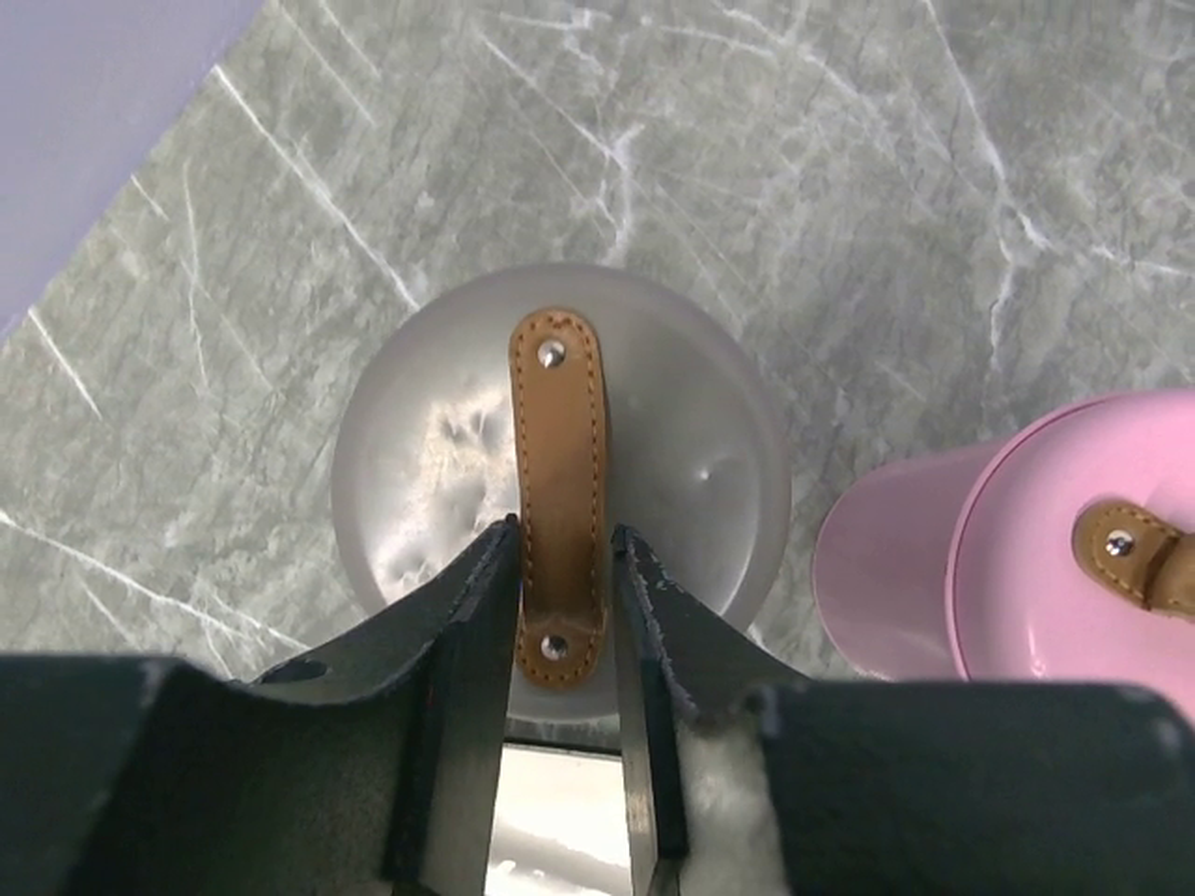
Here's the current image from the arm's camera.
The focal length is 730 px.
Quick question, how long is the brown strap at <557, 381>? Round it.
approximately 3 inches

Compute the depth of the pink tin at <947, 577> in camera coordinates. Round it.
approximately 7 inches

